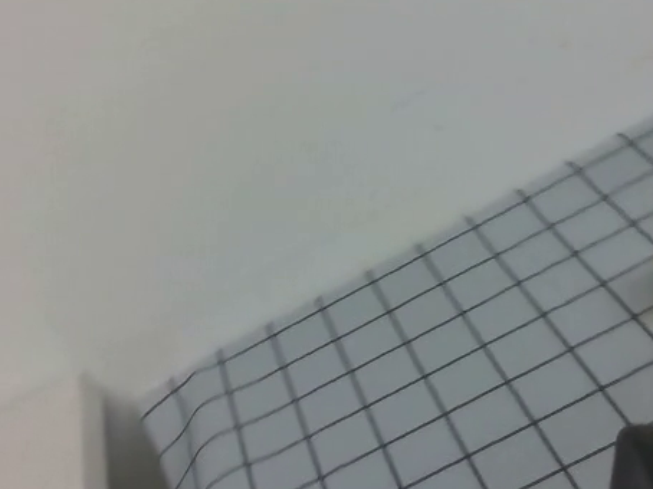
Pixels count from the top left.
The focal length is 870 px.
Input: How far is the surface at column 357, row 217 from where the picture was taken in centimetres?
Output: 73.4 cm.
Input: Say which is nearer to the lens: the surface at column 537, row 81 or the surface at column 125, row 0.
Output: The surface at column 125, row 0.
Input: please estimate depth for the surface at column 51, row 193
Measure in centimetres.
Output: 64.8 cm.
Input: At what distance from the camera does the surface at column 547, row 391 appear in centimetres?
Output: 59.8 cm.
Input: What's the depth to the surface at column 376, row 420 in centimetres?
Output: 64.0 cm.
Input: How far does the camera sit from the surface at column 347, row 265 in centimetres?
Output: 75.8 cm.
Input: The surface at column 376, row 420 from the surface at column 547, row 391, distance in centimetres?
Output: 12.6 cm.
